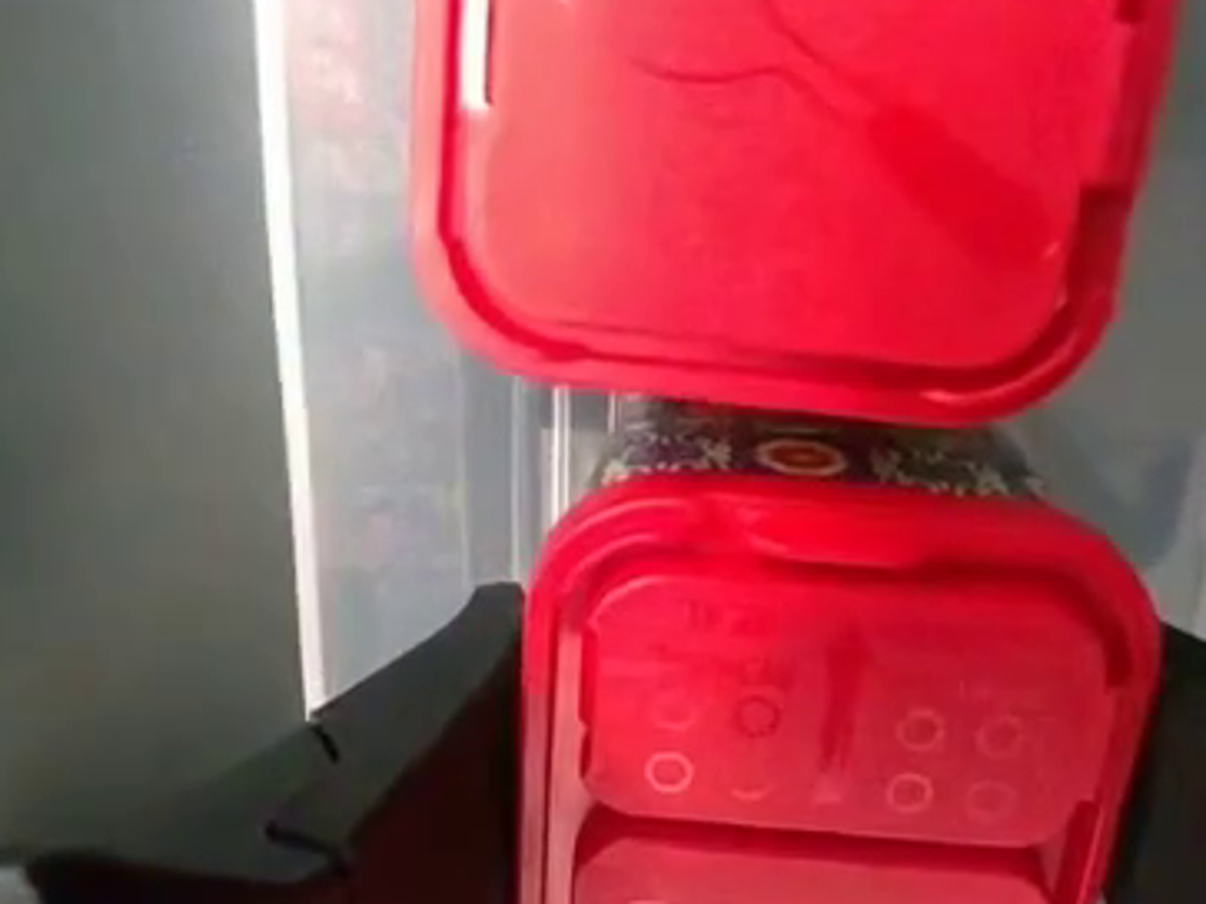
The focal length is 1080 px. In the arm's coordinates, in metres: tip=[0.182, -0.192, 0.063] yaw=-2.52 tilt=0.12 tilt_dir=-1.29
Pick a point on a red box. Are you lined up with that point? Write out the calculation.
Red box: pixel (802, 809)
Where the gripper would land: (790, 639)
Gap right in the picture ≈ -0.003 m
Gap up in the picture ≈ 0.000 m
Picture right, in the arm's axes = (cos(yaw), sin(yaw)) = (cos(-2.52), sin(-2.52)) = (-0.813, -0.582)
Picture up, in the arm's axes = (-sin(yaw), cos(yaw)) = (0.582, -0.813)
Move = gap right * picture right + gap up * picture up = -0.003 * (-0.813, -0.582) + 0.000 * (0.582, -0.813) = (0.002, 0.002) m
Goal = tip + move = (0.182, -0.192) + (0.002, 0.002) = (0.184, -0.190) m
Distance to move = sqrt(0.002^2 + 0.002^2) = 0.003 m
Lined up (within 0.02 m)? 0.003 < 0.02, so yes
